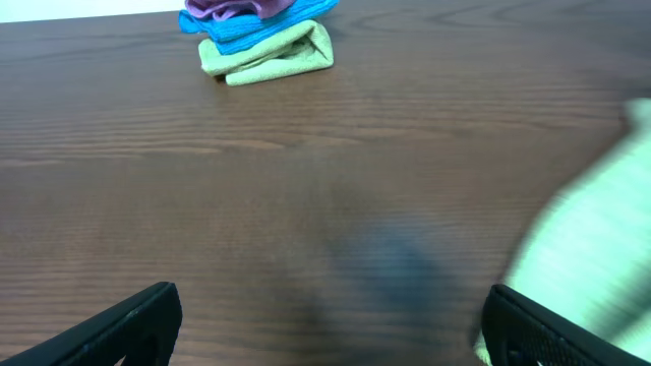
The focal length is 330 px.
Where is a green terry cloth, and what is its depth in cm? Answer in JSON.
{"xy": [295, 52], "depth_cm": 39.1}
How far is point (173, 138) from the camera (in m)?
0.34
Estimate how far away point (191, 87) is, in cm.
39.4
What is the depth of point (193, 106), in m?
0.37
